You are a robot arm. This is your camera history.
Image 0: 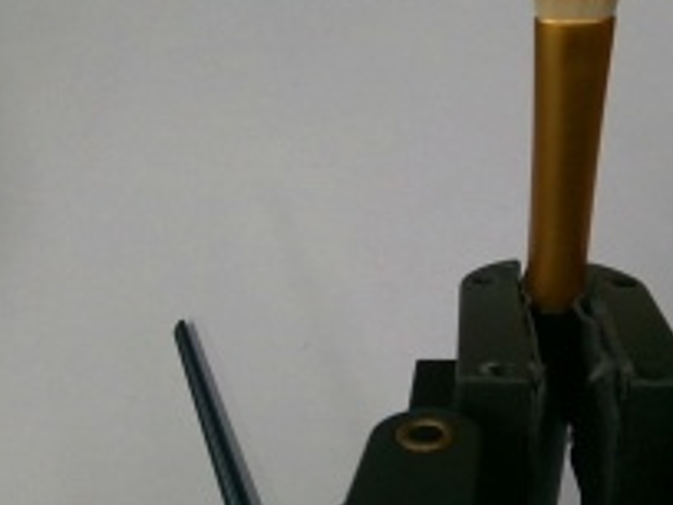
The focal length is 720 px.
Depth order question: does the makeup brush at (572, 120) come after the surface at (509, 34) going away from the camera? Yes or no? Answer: no
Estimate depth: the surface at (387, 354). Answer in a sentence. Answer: Along the camera's viewing axis, the surface at (387, 354) is 25.0 cm out.
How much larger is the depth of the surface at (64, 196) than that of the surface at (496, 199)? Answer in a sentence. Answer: In this image, the surface at (64, 196) is behind the surface at (496, 199) by roughly 5.8 cm.
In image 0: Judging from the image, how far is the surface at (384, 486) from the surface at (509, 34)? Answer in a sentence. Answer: Going straight from the surface at (384, 486) to the surface at (509, 34) covers 27.8 cm.
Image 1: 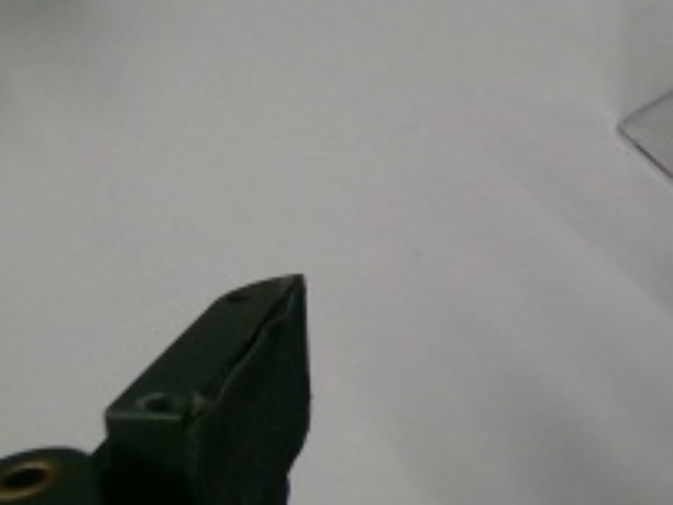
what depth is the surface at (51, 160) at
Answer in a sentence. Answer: The estimated depth of the surface at (51, 160) from the camera is 32.3 cm.
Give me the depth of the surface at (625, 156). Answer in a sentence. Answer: Measured from the camera, the surface at (625, 156) is 23.4 cm away.
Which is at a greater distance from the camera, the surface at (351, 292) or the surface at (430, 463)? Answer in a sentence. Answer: Of the surface at (351, 292) and the surface at (430, 463), the one with the larger depth is the surface at (351, 292).
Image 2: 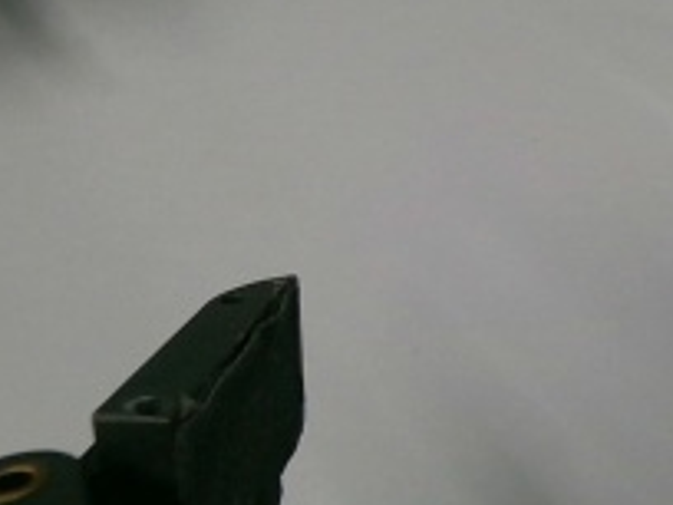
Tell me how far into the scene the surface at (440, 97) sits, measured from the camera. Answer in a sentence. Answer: The surface at (440, 97) sits 25.9 cm from the camera.
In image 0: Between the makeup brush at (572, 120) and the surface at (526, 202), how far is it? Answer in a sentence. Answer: The actual distance between the surface at (526, 202) and the makeup brush at (572, 120) is close to 18.7 cm.
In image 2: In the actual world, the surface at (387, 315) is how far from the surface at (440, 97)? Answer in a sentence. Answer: A string stretched from the surface at (387, 315) to the surface at (440, 97) would measure 9.5 cm.
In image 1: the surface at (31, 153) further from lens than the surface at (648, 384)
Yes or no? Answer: yes
